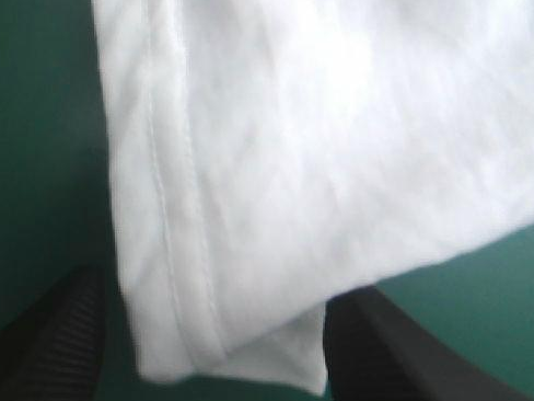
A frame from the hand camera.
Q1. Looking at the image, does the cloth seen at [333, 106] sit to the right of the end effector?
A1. Yes.

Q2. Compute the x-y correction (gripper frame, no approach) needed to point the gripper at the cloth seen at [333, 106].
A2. Right 0.027 m, then up 0.041 m.

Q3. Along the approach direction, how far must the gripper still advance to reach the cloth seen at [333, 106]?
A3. 0.019 m.

